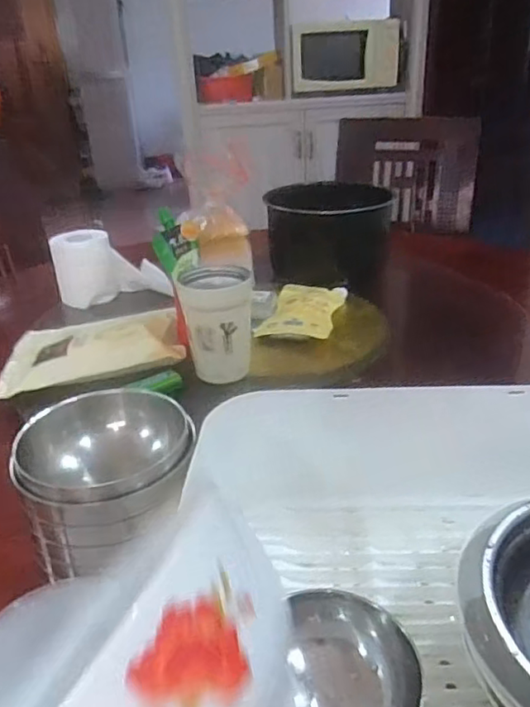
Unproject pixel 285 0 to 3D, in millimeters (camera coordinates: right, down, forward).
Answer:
(81, -1377, 2310)

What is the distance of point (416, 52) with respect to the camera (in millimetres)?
2362

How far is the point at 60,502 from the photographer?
0.431 meters

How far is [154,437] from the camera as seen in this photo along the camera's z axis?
48.5cm

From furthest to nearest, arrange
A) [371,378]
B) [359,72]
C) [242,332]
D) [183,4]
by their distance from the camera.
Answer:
[359,72] > [183,4] > [371,378] > [242,332]

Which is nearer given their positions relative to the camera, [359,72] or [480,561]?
[480,561]

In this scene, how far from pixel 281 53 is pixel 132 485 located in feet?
7.794

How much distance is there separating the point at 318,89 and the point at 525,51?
2.658 feet

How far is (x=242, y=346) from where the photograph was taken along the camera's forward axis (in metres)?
0.739

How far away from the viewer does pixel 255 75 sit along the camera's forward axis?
2.459m

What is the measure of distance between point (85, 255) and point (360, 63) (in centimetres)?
191.9

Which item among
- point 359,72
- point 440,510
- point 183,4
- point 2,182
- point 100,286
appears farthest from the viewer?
point 359,72

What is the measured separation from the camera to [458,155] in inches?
57.28

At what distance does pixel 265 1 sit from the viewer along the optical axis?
91.67 inches

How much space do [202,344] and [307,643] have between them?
0.416 m

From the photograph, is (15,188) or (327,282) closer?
(327,282)

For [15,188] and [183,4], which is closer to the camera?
[15,188]

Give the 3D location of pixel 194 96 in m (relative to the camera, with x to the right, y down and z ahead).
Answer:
(-0.283, -1.037, 2.395)

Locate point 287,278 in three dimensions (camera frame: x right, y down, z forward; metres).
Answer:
(0.039, -0.132, 1.038)

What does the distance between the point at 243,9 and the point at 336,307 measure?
1918 mm

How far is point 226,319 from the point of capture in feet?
2.327

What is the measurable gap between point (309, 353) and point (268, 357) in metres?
0.057

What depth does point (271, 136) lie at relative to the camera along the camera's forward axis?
97.38 inches
